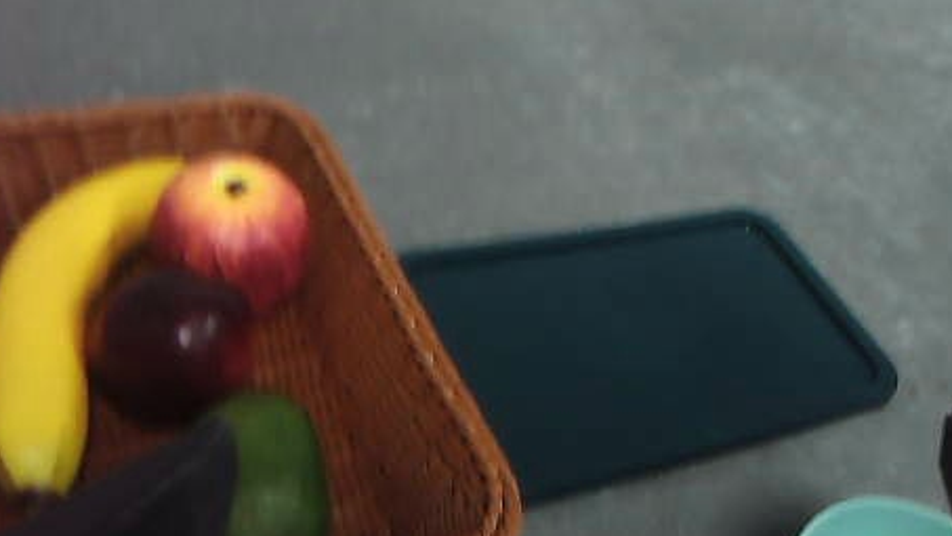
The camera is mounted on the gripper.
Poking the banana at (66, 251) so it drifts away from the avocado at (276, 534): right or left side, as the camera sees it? right
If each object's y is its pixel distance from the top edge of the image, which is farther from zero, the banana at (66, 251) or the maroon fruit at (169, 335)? the maroon fruit
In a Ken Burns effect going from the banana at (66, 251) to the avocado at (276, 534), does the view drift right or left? right
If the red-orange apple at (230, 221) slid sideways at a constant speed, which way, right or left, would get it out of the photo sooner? left
